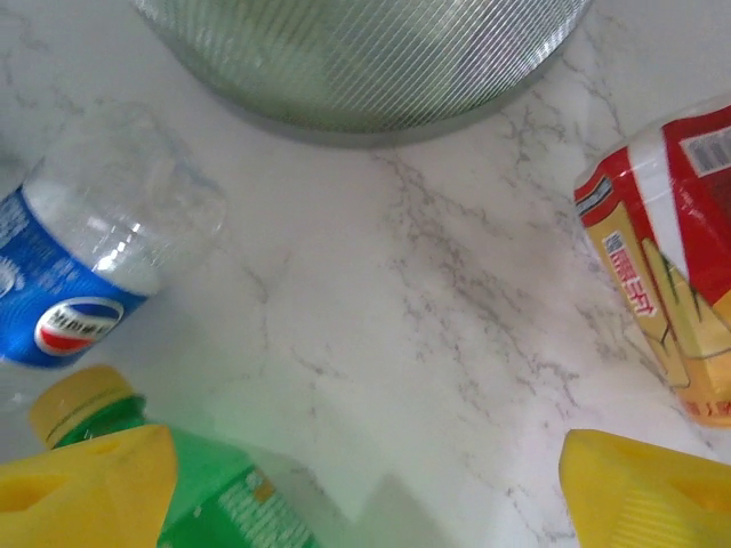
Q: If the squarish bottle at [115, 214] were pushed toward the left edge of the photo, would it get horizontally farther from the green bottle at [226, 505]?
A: yes
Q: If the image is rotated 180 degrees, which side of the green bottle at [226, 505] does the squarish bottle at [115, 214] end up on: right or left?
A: right
